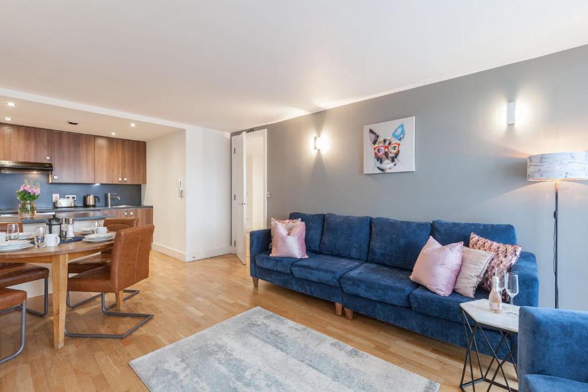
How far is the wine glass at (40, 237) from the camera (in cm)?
227.3
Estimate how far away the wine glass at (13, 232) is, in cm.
230.5
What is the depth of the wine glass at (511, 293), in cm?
160.4
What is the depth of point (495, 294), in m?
1.641
